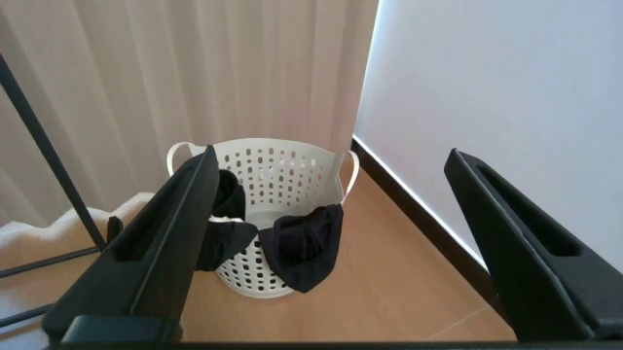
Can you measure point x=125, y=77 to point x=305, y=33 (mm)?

approx 551 millimetres

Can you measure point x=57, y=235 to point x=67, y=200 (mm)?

approx 116 millimetres

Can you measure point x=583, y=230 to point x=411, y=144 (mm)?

approx 533 millimetres

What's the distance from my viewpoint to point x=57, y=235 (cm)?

Roughly 102.4 centimetres from the viewpoint.

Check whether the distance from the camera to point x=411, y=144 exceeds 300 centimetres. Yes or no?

no

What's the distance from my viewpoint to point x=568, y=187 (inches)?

I'd say 27.7 inches.

